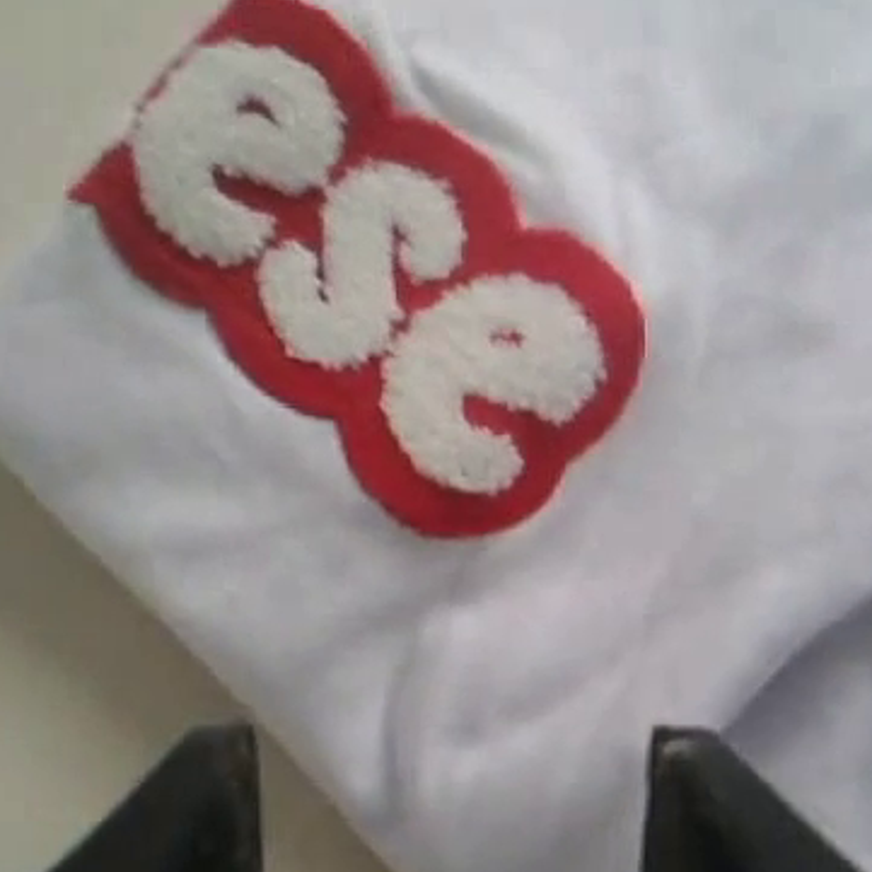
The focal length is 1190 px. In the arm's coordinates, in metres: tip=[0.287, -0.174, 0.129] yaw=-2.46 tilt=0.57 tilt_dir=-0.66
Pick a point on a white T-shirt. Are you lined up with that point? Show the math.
White T-shirt: pixel (549, 368)
Spot straight below the gripper: (541, 772)
Offset right in the picture ≈ 0.003 m
Offset up in the picture ≈ 0.088 m
Picture right, in the arm's axes = (cos(yaw), sin(yaw)) = (cos(-2.46), sin(-2.46)) = (-0.777, -0.630)
Picture up, in the arm's axes = (-sin(yaw), cos(yaw)) = (0.630, -0.777)
Move = offset right · picture right + offset up · picture up = 0.003 · (-0.777, -0.630) + 0.088 · (0.630, -0.777) = (0.053, -0.070) m
Target = tip + move = (0.287, -0.174) + (0.053, -0.070) = (0.340, -0.244) m
Distance to move = √(0.053² + (-0.070)²) = 0.088 m
Lined up (within 0.02 m)? 0.088 ≥ 0.02, so no
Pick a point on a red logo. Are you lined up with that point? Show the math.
Red logo: pixel (356, 250)
Spot straight below the gripper: (541, 772)
Offset right in the picture ≈ -0.041 m
Offset up in the picture ≈ 0.117 m
Picture right, in the arm's axes = (cos(yaw), sin(yaw)) = (cos(-2.46), sin(-2.46)) = (-0.777, -0.630)
Picture up, in the arm's axes = (-sin(yaw), cos(yaw)) = (0.630, -0.777)
Move = offset right · picture right + offset up · picture up = -0.041 · (-0.777, -0.630) + 0.117 · (0.630, -0.777) = (0.106, -0.065) m
Target = tip + move = (0.287, -0.174) + (0.106, -0.065) = (0.393, -0.239) m
Distance to move = √(0.106² + (-0.065)²) = 0.124 m
Lined up (within 0.02 m)? 0.124 ≥ 0.02, so no
